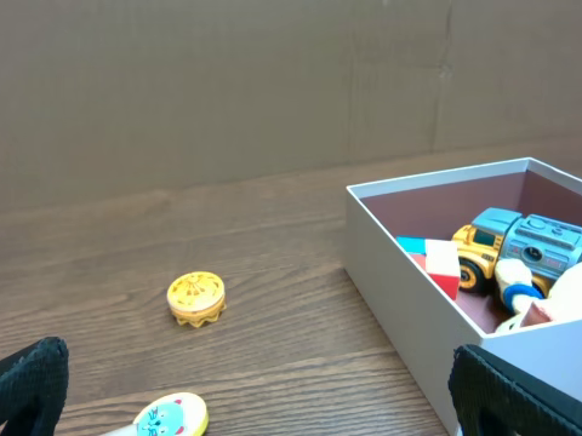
Along the approach direction, how far must the gripper still advance to reach the yellow round toy at <197, 291>?
21.5 centimetres.
how much left or right till im lined up with the yellow round toy at <197, 291>
Left 5.7 centimetres.
